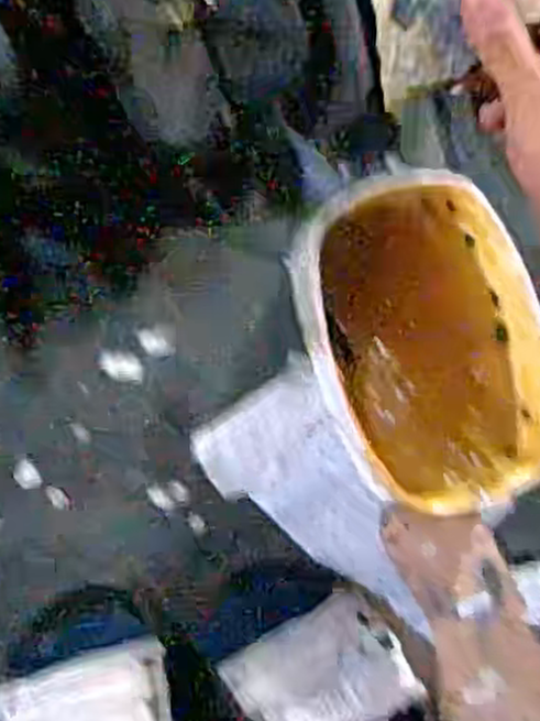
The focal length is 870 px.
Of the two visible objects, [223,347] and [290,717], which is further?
[223,347]

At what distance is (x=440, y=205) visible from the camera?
1.826ft

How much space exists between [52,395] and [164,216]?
13.7 centimetres

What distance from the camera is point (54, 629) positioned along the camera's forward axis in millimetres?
554

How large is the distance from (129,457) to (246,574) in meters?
0.109

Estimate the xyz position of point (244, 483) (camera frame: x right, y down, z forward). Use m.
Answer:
(-0.017, 0.081, 0.570)

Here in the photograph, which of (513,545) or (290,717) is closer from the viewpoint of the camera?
(290,717)

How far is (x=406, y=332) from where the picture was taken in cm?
56.0

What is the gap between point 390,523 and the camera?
1.924ft

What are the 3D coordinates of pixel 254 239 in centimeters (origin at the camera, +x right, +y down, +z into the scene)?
(-1.0, -7.7, 56.7)

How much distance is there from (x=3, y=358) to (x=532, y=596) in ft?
1.271

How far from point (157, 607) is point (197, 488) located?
82mm

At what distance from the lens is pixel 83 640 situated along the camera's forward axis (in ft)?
1.808

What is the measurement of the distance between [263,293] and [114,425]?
0.130m

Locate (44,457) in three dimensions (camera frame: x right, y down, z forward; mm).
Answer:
(-148, 63, 566)

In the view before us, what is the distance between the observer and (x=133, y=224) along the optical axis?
0.561 m

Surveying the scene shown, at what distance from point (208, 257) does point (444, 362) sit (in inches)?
6.52

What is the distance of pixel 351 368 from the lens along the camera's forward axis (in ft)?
1.838

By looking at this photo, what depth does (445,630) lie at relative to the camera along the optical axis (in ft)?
1.905

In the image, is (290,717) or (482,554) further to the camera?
(482,554)

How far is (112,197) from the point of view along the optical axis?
0.555 m
